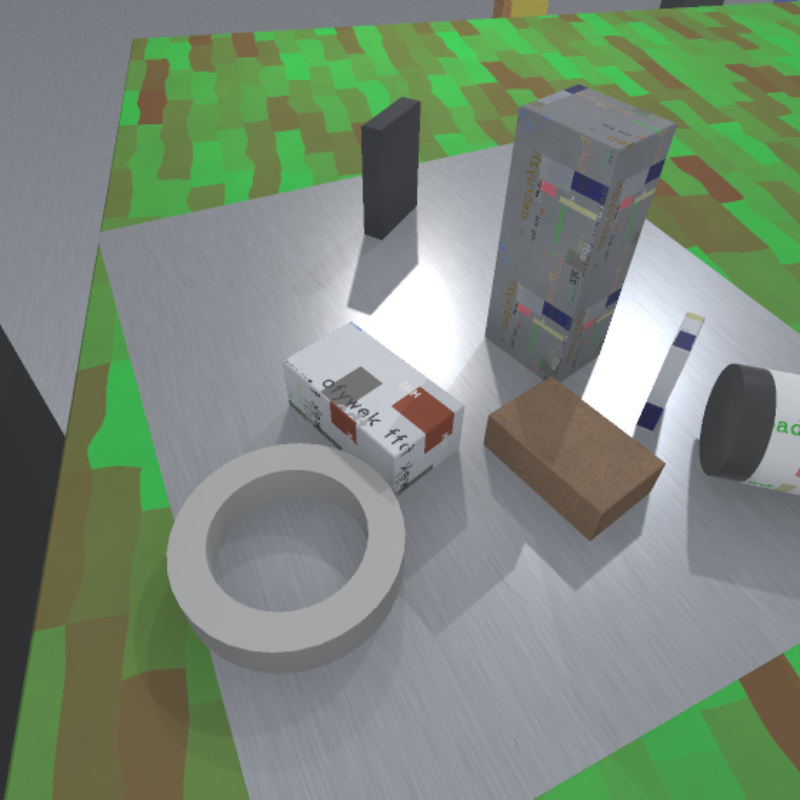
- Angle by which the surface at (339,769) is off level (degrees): 0°
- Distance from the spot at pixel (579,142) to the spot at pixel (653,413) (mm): 158mm
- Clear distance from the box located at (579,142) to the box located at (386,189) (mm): 134mm
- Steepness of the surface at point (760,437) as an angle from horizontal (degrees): 55°
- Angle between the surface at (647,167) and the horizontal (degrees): 90°
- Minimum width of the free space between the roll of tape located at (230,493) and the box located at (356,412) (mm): 6mm
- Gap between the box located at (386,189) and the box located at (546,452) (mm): 204mm
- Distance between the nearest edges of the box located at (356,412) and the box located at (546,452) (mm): 14mm
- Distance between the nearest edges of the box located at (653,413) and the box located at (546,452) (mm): 32mm
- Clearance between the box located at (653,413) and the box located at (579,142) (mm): 41mm
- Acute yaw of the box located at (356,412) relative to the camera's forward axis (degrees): 44°
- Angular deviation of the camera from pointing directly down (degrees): 43°
